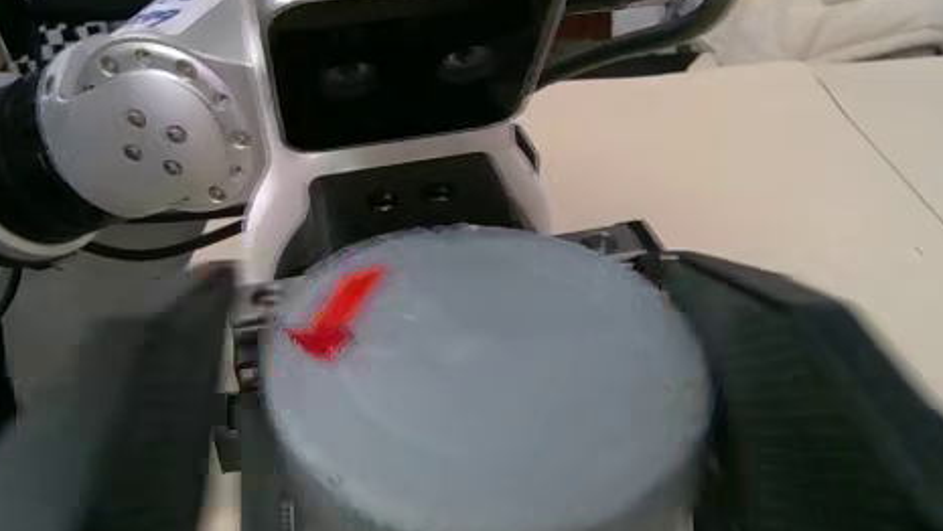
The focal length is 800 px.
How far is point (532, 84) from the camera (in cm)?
12.7
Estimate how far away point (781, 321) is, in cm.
7.2
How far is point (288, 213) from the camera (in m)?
0.148
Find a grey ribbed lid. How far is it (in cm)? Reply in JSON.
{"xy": [495, 442], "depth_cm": 7.3}
